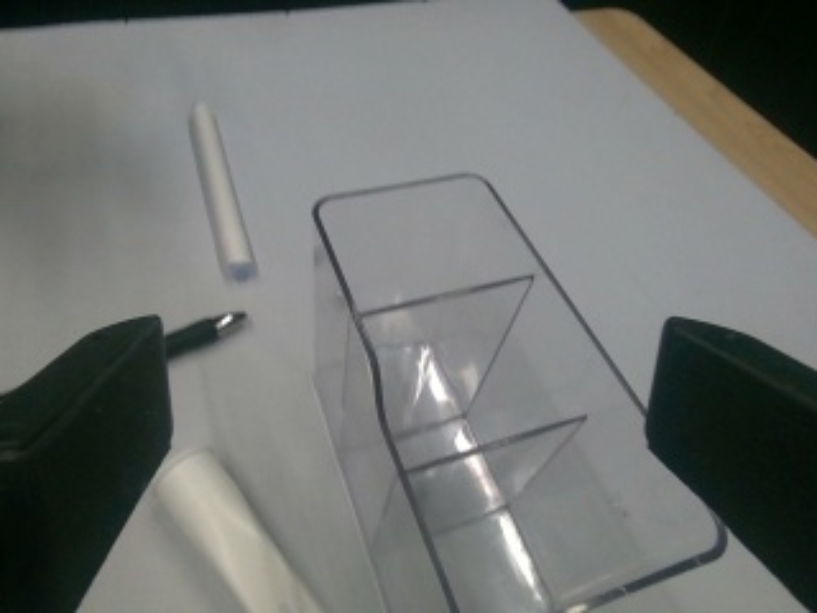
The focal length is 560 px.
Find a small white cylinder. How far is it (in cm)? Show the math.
Location: (197, 494)
Opposite edges: (211, 559), (258, 525)
Size in the image = sqrt((258 - 211)**2 + (559 - 525)**2) = 58 px
Actual size ~ 1.9 cm
Distance from the camera = focal length * actual size / size in the image = 560 * 1.9 / 58 = 18.3 cm
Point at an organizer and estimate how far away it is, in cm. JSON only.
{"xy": [524, 514], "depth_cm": 22.1}
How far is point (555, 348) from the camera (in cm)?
16.7
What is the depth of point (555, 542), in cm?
21.6
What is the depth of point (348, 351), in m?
0.17
